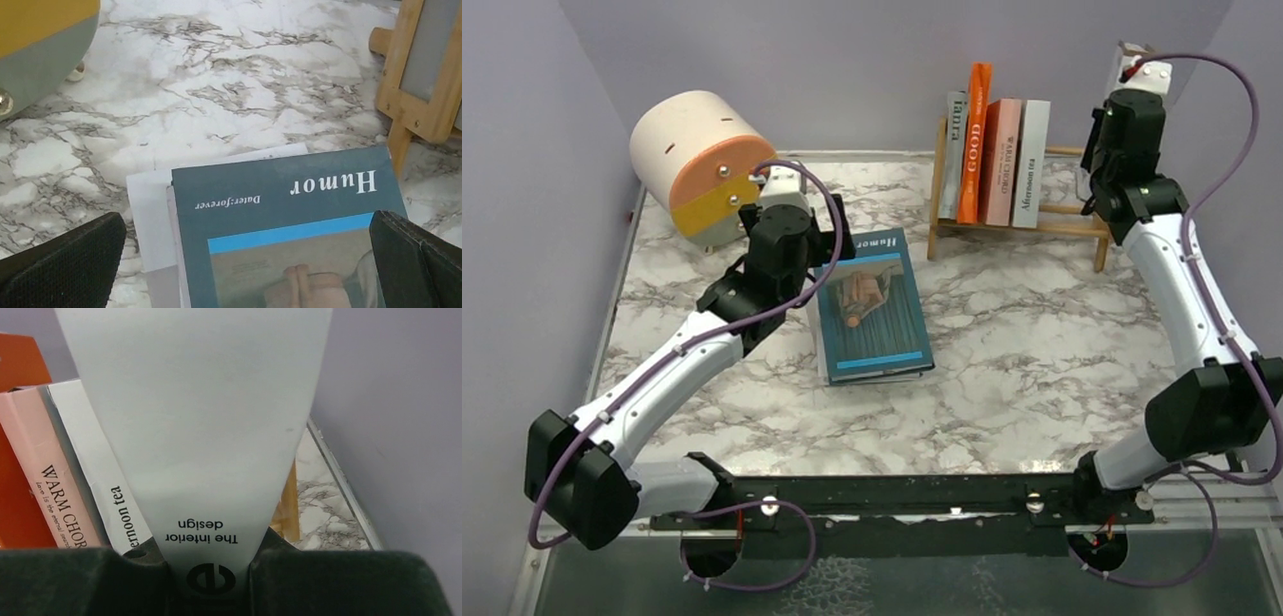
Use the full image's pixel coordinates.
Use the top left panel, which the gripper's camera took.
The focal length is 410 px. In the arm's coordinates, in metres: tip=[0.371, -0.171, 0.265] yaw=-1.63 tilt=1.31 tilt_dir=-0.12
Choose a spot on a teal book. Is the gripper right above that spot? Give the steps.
Teal book: at (288, 211)
Where the gripper would land: (208, 280)
Gap right in the image ≈ 0.055 m
Gap up in the image ≈ 0.050 m
Image right, in the arm's axes = (cos(yaw), sin(yaw)) = (cos(-1.63), sin(-1.63)) = (-0.059, -0.998)
Image up, in the arm's axes = (-sin(yaw), cos(yaw)) = (0.998, -0.059)
Move = gap right * image right + gap up * image up = 0.055 * (-0.059, -0.998) + 0.050 * (0.998, -0.059) = (0.047, -0.058) m
New position = tip + move = (0.371, -0.171) + (0.047, -0.058) = (0.418, -0.229) m
Length of the move = sqrt(0.047^2 + (-0.058)^2) = 0.075 m
Lined up (within 0.02 m)? 0.075 >= 0.02, so no
